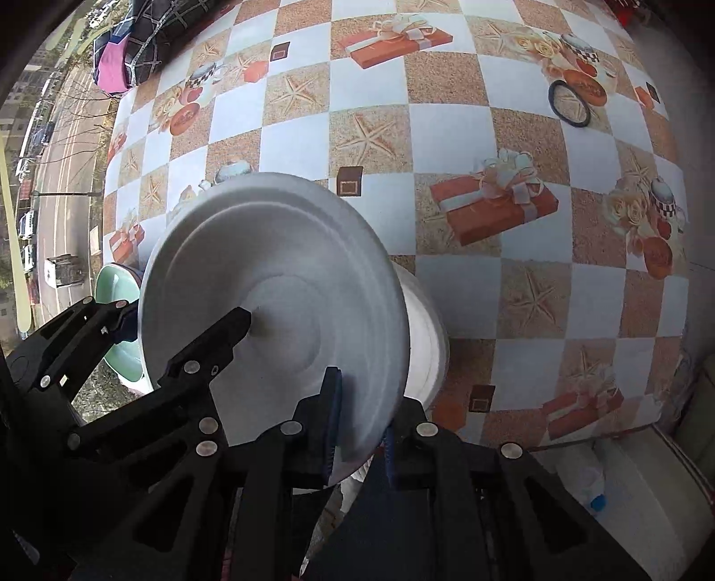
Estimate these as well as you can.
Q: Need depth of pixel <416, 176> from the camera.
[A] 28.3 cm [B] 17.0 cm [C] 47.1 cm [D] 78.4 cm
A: B
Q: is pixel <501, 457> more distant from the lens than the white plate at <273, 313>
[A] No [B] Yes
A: A
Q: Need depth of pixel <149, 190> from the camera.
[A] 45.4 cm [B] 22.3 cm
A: B
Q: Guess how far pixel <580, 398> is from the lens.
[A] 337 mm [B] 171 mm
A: B
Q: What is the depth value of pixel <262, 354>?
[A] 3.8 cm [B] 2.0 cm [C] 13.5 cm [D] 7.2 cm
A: C
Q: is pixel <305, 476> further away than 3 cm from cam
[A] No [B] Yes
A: B
